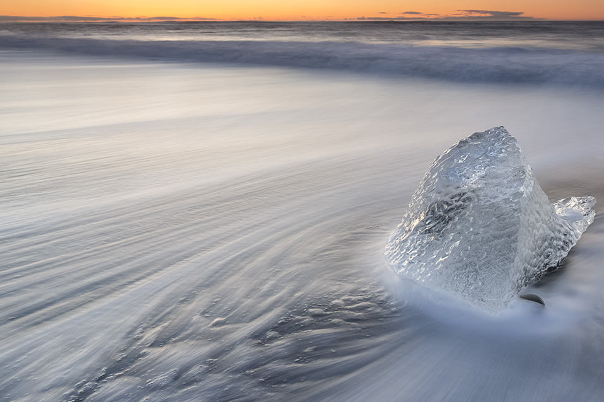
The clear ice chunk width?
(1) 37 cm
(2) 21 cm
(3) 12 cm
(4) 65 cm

(4) 65 cm

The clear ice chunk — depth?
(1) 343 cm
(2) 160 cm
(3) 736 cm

(2) 160 cm

